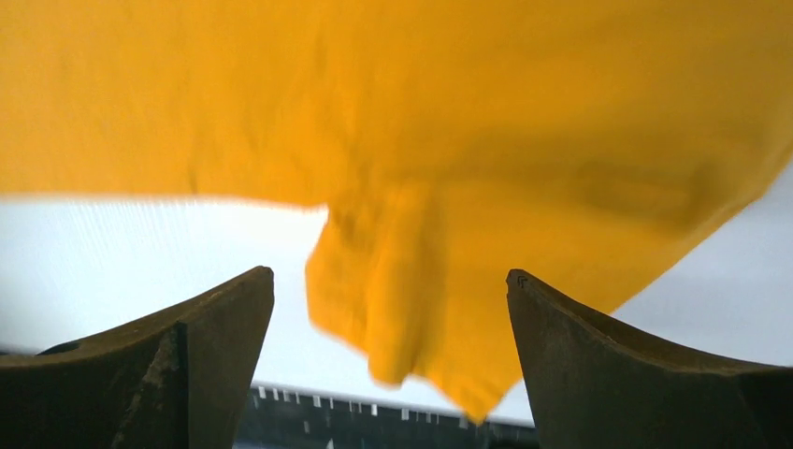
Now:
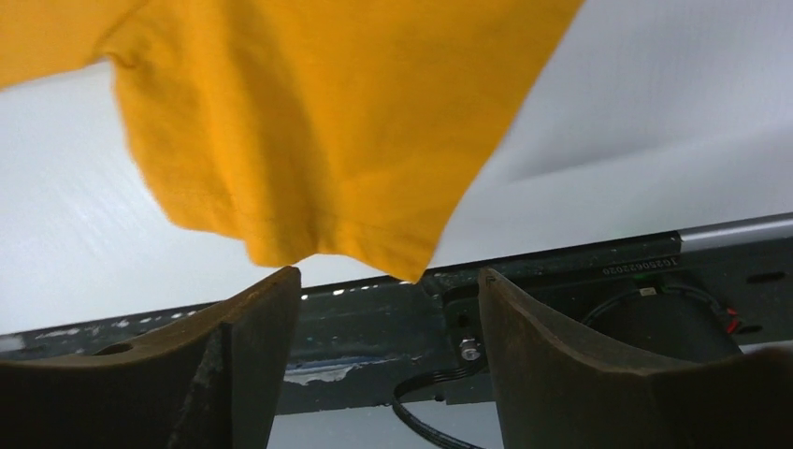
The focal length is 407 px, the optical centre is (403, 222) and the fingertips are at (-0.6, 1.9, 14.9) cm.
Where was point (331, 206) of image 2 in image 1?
[434, 345]
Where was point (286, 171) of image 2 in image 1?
[414, 316]
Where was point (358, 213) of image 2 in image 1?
[452, 354]
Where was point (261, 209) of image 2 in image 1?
[390, 341]
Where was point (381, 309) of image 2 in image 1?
[433, 439]
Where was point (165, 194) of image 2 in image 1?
[321, 305]
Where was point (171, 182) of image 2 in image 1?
[329, 299]
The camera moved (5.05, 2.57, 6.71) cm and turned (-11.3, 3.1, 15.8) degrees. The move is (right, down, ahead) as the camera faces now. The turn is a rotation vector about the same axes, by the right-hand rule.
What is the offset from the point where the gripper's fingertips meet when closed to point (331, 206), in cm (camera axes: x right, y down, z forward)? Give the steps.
In image 1: (434, 345)
Lens distortion: small
Corrected for the turn = (434, 345) rotated by (11.3, -3.1, -15.8) degrees = (432, 252)
Disparity in x = 432 − 331 = 101 px
Pixels from centre = 432 − 403 = 29 px
Depth = (focal length × move right − pixels from centre × move ahead) ÷ disparity = (407 × 5.05 − 29 × 6.71) ÷ 101 = (2055.35 − 194.59) ÷ 101 = 1860.76 ÷ 101 = 18.4 cm
Right of the camera = (x − centre x) × depth ÷ focal length = (331 − 403) × 18.4 ÷ 407 = -3.3 cm
Down from the camera = (y − centre y) × depth ÷ focal length = (206 − 222) × 18.4 ÷ 407 = -0.7 cm
Offset = (right, down, depth) − fingertips = (-3.3, -0.7, 18.4) − (-0.6, 1.9, 14.9) = (-2.7, -2.6, 3.5) cm
Between the fingers? no
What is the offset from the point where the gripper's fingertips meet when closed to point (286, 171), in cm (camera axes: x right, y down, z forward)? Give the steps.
In image 1: (414, 316)
Lens distortion: small
Corrected for the turn = (414, 316) rotated by (11.3, -3.1, -15.8) degrees = (406, 232)
Disparity in x = 406 − 286 = 120 px
Pixels from centre = 406 − 403 = 3 px
Depth = (focal length × move right − pixels from centre × move ahead) ÷ disparity = (407 × 5.05 − 3 × 6.71) ÷ 120 = (2055.35 − 20.13) ÷ 120 = 2035.22 ÷ 120 = 17.0 cm
Right of the camera = (x − centre x) × depth ÷ focal length = (286 − 403) × 17.0 ÷ 407 = -4.9 cm
Down from the camera = (y − centre y) × depth ÷ focal length = (171 − 222) × 17.0 ÷ 407 = -2.1 cm
Offset = (right, down, depth) − fingertips = (-4.9, -2.1, 17.0) − (-0.6, 1.9, 14.9) = (-4.3, -4.0, 2.1) cm
Between the fingers? no
